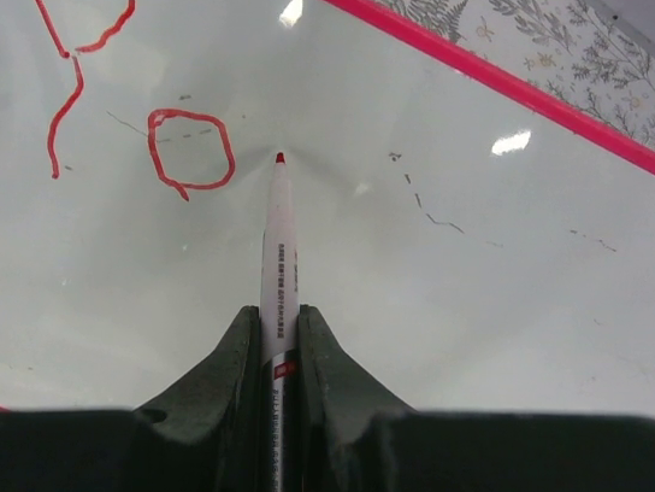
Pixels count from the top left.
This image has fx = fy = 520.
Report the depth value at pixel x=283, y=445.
10.0 centimeters
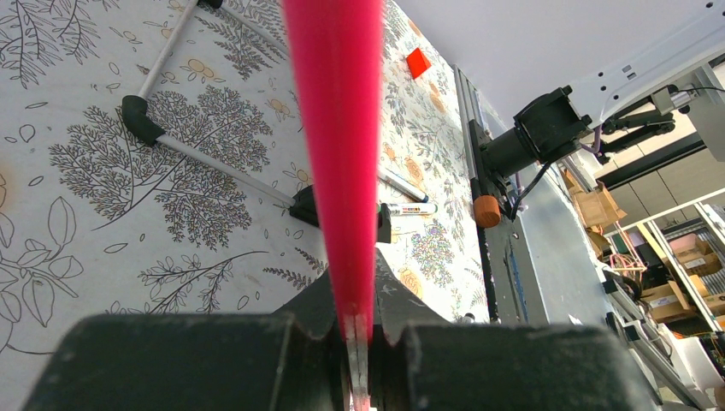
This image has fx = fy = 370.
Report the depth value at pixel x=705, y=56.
39.0 centimeters
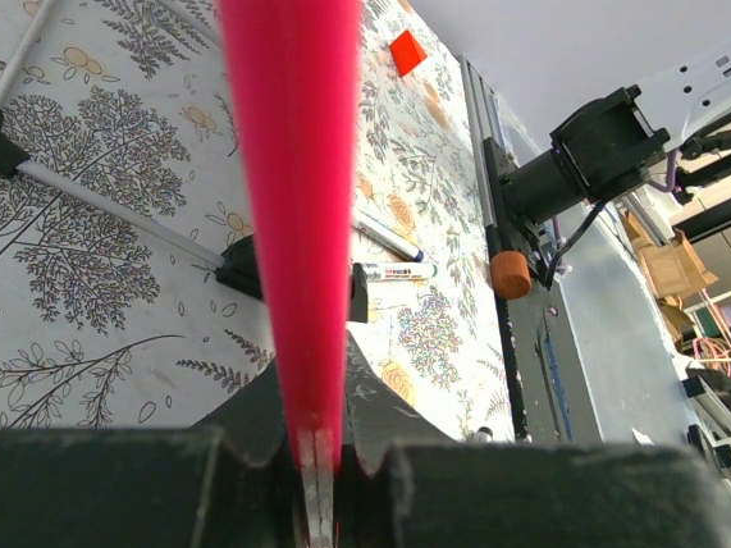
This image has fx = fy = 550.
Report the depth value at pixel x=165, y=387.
18.4 centimeters
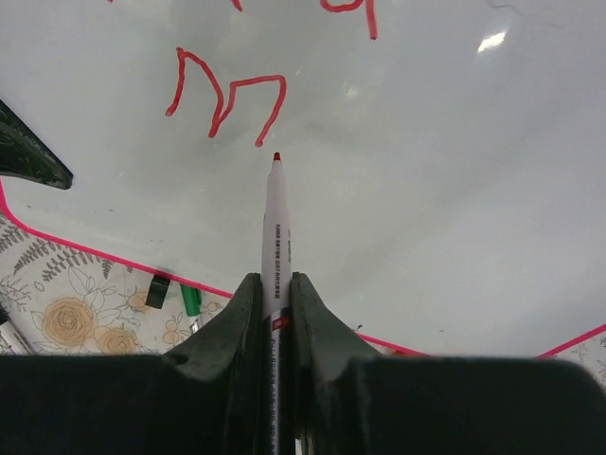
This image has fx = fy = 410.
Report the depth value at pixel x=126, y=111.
20.2 centimeters
